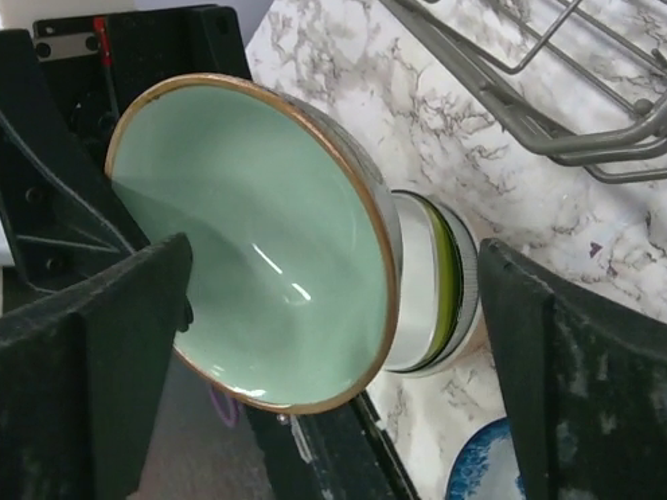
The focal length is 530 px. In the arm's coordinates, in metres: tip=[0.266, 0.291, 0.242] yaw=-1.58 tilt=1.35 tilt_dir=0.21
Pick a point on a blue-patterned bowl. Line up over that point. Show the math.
Blue-patterned bowl: at (484, 473)
Where the gripper would land: (362, 257)
Gap right in the picture ≈ -0.068 m (measured in the arm's xy plane; from this camera angle, the point appears right of the landing spot)
Gap up in the picture ≈ -0.078 m
Picture right, in the arm's axes = (cos(yaw), sin(yaw)) = (cos(-1.58), sin(-1.58)) = (-0.009, -1.000)
Picture up, in the arm's axes = (-sin(yaw), cos(yaw)) = (1.000, -0.009)
Move = gap right · picture right + gap up · picture up = -0.068 · (-0.009, -1.000) + (-0.078) · (1.000, -0.009) = (-0.077, 0.069) m
Goal = tip + move = (0.266, 0.291) + (-0.077, 0.069) = (0.189, 0.360) m
Distance to move = √((-0.077)² + 0.069²) = 0.103 m
Lined up to begin with (within 0.02 m)? 0.103 ≥ 0.02, so no
